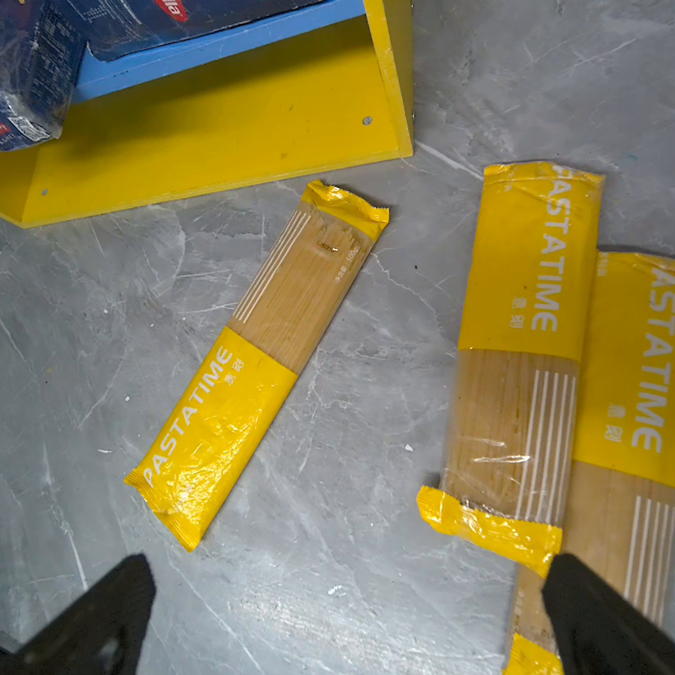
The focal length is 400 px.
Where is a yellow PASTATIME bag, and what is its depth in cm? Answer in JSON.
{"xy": [186, 473], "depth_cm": 34.0}
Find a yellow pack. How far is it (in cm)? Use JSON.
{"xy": [652, 299], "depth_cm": 26.1}
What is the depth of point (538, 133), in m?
0.345
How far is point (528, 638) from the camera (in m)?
0.243
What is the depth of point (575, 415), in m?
0.253
